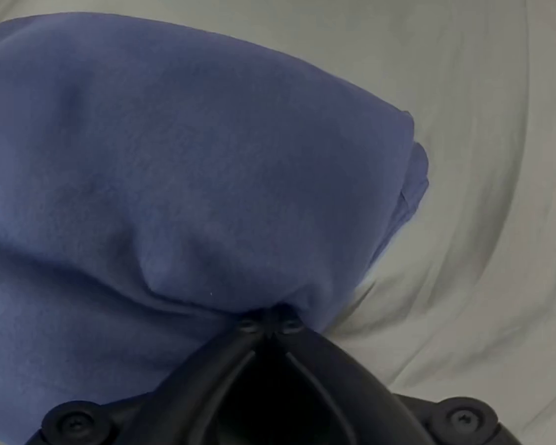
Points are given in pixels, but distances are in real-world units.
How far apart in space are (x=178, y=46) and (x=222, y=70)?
0.023m

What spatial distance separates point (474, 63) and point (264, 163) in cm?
14.2

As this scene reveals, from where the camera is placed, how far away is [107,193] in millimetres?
86

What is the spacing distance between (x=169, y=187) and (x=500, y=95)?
0.585 feet

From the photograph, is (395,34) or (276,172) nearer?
(276,172)

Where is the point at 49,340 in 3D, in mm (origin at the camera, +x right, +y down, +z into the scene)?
(-86, 48, 79)

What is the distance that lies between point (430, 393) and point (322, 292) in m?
0.065

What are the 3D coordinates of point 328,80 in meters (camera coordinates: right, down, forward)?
(0.020, -0.053, 0.096)

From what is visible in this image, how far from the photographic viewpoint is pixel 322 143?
9.3 cm

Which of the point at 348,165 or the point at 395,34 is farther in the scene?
the point at 395,34

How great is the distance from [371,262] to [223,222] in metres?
0.055

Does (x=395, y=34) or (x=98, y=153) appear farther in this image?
(x=395, y=34)

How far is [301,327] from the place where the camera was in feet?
0.293

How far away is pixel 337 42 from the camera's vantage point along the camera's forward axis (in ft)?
0.366

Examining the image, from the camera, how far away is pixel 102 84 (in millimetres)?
86

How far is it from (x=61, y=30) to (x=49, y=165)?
70 mm

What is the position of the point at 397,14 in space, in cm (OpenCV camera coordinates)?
(7.0, -11.6, 12.0)

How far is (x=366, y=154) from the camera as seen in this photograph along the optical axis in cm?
9.5

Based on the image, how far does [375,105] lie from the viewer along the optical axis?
3.88 inches

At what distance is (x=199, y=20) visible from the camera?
108mm

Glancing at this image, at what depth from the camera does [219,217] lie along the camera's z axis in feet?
0.288
